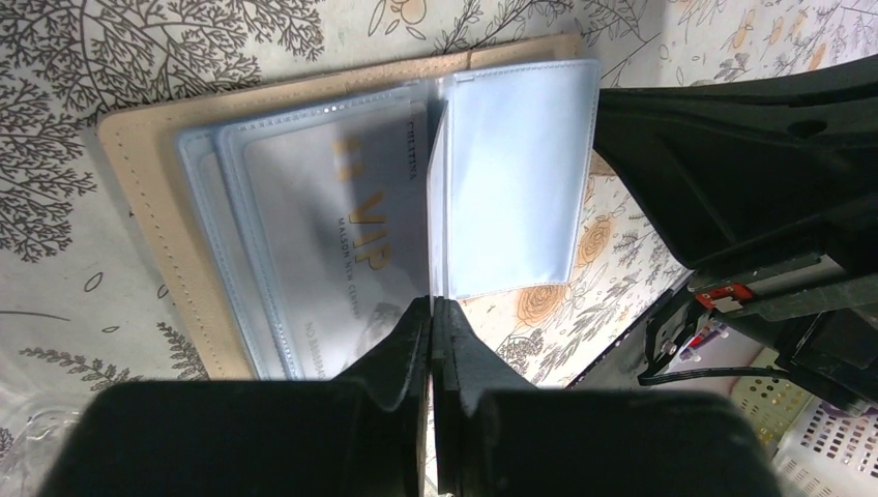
If you push the beige wallet sideways from its left side, as seen from the camera, does it move toward the gripper or away from the gripper?
A. toward the gripper B. away from the gripper
Answer: A. toward the gripper
Counting items across the picture from one side, which side, left or right, should you count from for the beige wallet to be counted before the pale VIP card at (337, 173)?
A. right B. left
Answer: B. left
